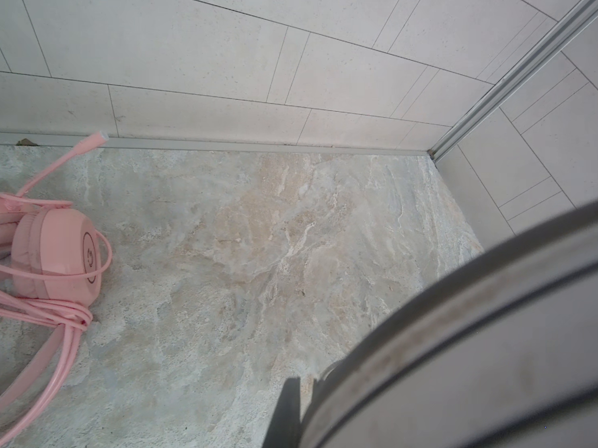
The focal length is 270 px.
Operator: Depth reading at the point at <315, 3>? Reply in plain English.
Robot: The distance from the camera to the point at <315, 3> is 38.7 cm.
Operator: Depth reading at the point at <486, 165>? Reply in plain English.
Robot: The distance from the camera to the point at <486, 165> is 71.2 cm.
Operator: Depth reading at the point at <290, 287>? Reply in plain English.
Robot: The distance from the camera to the point at <290, 287> is 41.7 cm.
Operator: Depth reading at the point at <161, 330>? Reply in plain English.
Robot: The distance from the camera to the point at <161, 330> is 32.6 cm.
